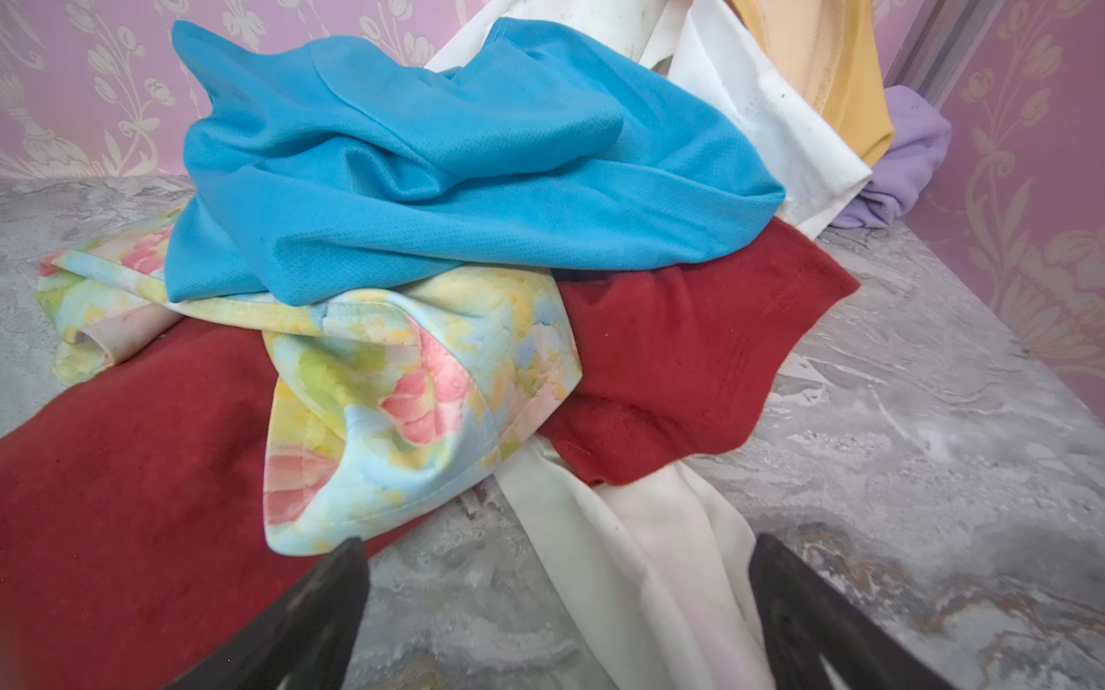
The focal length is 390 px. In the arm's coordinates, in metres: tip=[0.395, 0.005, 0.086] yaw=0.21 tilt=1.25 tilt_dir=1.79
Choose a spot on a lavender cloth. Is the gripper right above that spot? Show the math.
Lavender cloth: at (911, 161)
Going straight down, the gripper lands at: (559, 624)
Gap right in the picture ~ 0.261 m
Gap up in the picture ~ 0.246 m
Picture right, in the arm's axes = (cos(yaw), sin(yaw)) = (cos(0.21), sin(0.21)) = (0.978, 0.208)
Picture up, in the arm's axes = (-sin(yaw), cos(yaw)) = (-0.208, 0.978)
Move = gap right * picture right + gap up * picture up = 0.261 * (0.978, 0.208) + 0.246 * (-0.208, 0.978) = (0.204, 0.295) m
New position = tip + move = (0.395, 0.005) + (0.204, 0.295) = (0.599, 0.300) m
Length of the move = sqrt(0.204**2 + 0.295**2) = 0.359 m
Lined up (within 0.02 m)? 0.359 >= 0.02, so no
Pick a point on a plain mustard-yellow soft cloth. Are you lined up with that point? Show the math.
Plain mustard-yellow soft cloth: at (815, 37)
Going straight down, the gripper lands at: (559, 624)
Gap right in the picture ~ 0.137 m
Gap up in the picture ~ 0.205 m
Picture right, in the arm's axes = (cos(yaw), sin(yaw)) = (cos(0.21), sin(0.21)) = (0.978, 0.208)
Picture up, in the arm's axes = (-sin(yaw), cos(yaw)) = (-0.208, 0.978)
Move = gap right * picture right + gap up * picture up = 0.137 * (0.978, 0.208) + 0.205 * (-0.208, 0.978) = (0.091, 0.229) m
New position = tip + move = (0.395, 0.005) + (0.091, 0.229) = (0.486, 0.234) m
Length of the move = sqrt(0.091**2 + 0.229**2) = 0.246 m
Lined up (within 0.02 m)? 0.246 >= 0.02, so no
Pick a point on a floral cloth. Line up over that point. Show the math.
Floral cloth: at (354, 432)
Going straight down, the gripper lands at: (559, 624)
Gap right in the picture ~ -0.058 m
Gap up in the picture ~ 0.032 m
Picture right, in the arm's axes = (cos(yaw), sin(yaw)) = (cos(0.21), sin(0.21)) = (0.978, 0.208)
Picture up, in the arm's axes = (-sin(yaw), cos(yaw)) = (-0.208, 0.978)
Move = gap right * picture right + gap up * picture up = -0.058 * (0.978, 0.208) + 0.032 * (-0.208, 0.978) = (-0.063, 0.019) m
New position = tip + move = (0.395, 0.005) + (-0.063, 0.019) = (0.332, 0.024) m
Length of the move = sqrt((-0.063)**2 + 0.019**2) = 0.066 m
Lined up before the move (within 0.02 m)? 0.066 >= 0.02, so no
